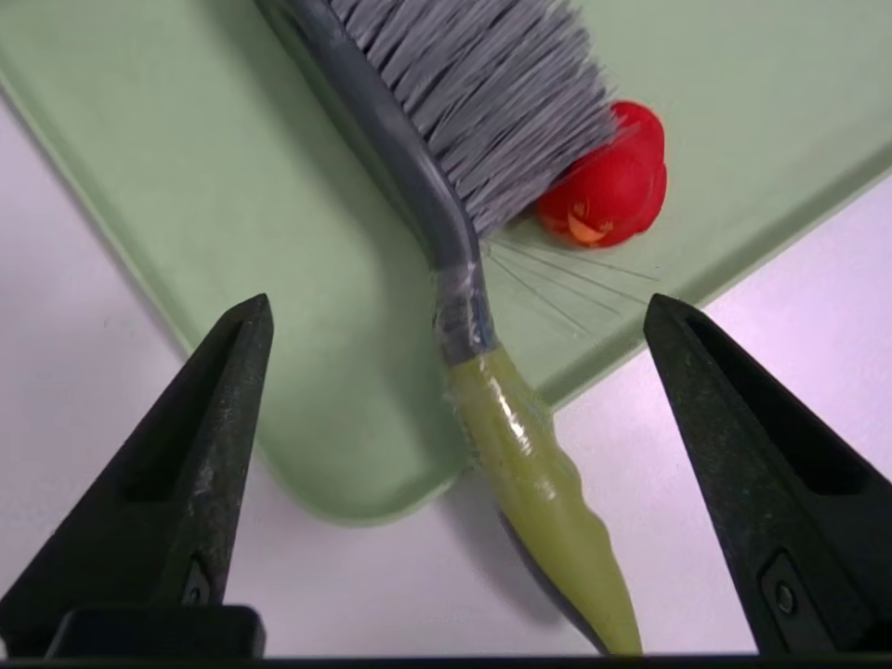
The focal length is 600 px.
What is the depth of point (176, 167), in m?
0.215
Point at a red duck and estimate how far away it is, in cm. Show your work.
Location: (607, 186)
Endpoints: (569, 243), (663, 126)
Apparent span = √((663 - 569)² + (243 - 126)²) = 150 px
Actual span ≈ 4.8 cm
Depth = focal length · actual span / apparent span = 600 · 4.8 / 150 = 19.2 cm
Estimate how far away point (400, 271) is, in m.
0.220
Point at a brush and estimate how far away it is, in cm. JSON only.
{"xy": [467, 120], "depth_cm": 19.1}
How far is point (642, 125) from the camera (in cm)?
19.4
